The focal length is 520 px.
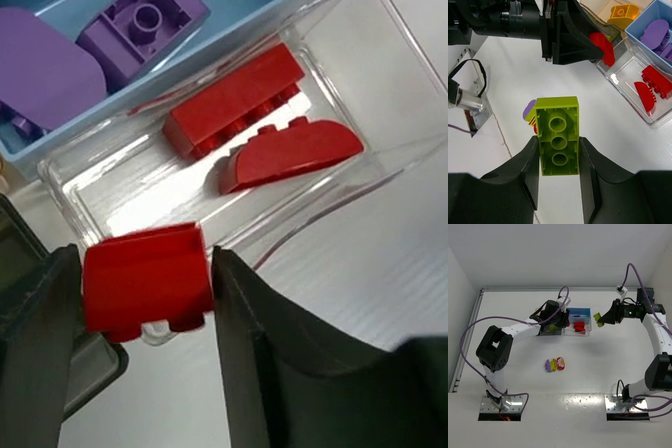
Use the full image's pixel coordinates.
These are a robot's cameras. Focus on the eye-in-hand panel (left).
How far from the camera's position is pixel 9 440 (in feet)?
0.280

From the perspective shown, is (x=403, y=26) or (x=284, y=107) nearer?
(x=284, y=107)

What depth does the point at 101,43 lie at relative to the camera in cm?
22.7

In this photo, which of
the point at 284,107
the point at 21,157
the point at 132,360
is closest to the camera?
the point at 21,157

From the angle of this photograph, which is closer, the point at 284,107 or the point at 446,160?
the point at 284,107

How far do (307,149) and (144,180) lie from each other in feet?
0.257

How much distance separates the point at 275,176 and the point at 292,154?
0.013 m

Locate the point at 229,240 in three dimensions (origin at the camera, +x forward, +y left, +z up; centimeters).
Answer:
(26.3, -0.2, -0.8)

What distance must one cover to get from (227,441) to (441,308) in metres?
0.133

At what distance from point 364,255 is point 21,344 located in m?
0.218

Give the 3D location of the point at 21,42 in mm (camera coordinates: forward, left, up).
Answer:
(205, 84, 75)

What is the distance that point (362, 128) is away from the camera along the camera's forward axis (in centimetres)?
28.5

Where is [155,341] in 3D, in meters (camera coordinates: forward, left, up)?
(0.248, 0.033, -0.055)

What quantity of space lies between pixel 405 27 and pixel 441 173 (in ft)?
0.274

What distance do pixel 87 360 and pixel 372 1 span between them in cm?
24.0

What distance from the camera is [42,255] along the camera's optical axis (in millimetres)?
184

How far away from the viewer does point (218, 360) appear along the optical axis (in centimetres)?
25.9

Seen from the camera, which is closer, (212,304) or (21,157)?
(212,304)

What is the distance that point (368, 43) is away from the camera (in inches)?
11.35

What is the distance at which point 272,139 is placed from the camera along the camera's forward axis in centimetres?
23.6

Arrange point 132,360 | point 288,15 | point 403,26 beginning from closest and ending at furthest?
point 288,15, point 132,360, point 403,26

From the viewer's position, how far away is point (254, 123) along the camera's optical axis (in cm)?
24.2

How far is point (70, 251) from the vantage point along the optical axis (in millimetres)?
142
